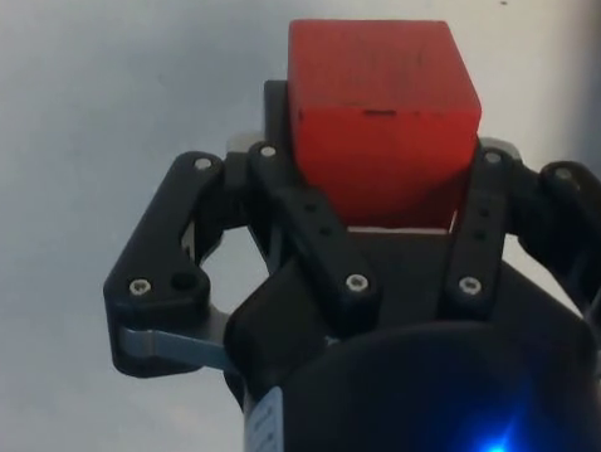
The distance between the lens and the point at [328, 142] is 172 millimeters.
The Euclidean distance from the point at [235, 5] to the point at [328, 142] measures 184 millimeters.
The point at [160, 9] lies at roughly 333 millimeters from the camera.
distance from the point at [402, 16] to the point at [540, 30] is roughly 65 millimeters
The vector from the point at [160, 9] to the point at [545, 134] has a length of 201 millimeters.
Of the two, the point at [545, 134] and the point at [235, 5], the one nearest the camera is the point at [235, 5].
